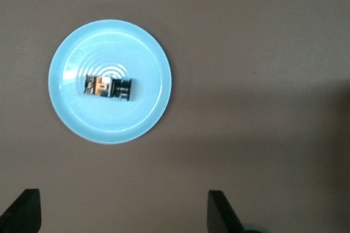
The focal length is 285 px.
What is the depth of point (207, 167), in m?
0.44
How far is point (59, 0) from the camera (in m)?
0.44
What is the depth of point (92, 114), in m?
0.44
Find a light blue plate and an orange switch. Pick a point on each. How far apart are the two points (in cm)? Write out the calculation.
Light blue plate: pixel (110, 128), depth ≈ 44.2 cm
Orange switch: pixel (108, 89), depth ≈ 40.7 cm
Gap across the image ≈ 5.9 cm
Depth gap = 44.2 − 40.7 = 3.5 cm
Total distance = √(gap across the image² + depth gap²) = √(5.9² + 3.5²) = 6.9 cm
